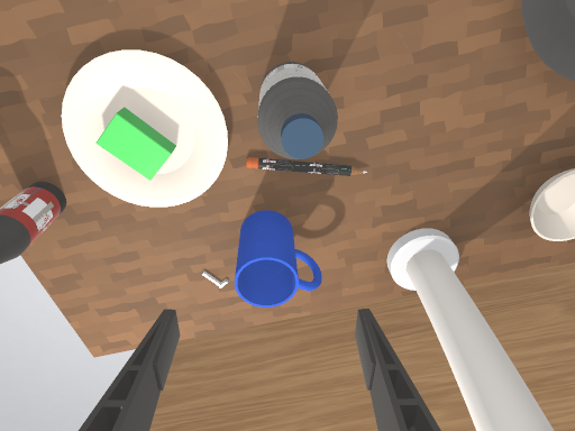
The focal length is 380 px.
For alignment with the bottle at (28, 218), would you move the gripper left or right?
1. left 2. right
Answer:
1
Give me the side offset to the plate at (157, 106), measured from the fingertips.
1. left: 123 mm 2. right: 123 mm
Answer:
1
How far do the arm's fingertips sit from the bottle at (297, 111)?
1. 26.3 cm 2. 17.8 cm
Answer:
2
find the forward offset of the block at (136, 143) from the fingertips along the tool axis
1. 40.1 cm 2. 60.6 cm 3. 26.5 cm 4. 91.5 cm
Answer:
3
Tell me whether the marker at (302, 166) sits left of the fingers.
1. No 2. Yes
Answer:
1
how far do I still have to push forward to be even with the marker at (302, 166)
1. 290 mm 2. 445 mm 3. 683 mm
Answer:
1
